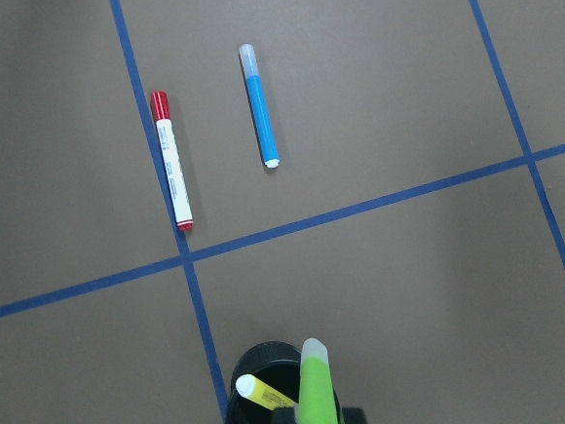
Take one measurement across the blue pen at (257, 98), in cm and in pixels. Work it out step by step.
Actual size ≈ 14.6 cm
Opposite edges: (245, 44), (273, 167)
Size in pixels = √((273 − 245)² + (167 − 44)²) = 126 px
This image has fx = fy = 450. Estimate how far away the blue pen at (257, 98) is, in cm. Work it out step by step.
Distance from the camera = focal length × actual size ÷ size in pixels = 450 × 14.6 ÷ 126 = 52.1 cm
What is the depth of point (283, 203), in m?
0.508
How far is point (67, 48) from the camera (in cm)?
50.7
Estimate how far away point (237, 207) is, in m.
0.504
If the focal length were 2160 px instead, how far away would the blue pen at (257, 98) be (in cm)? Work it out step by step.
Distance from the camera = focal length × actual size ÷ size in pixels = 2160 × 14.6 ÷ 126 = 250.3 cm
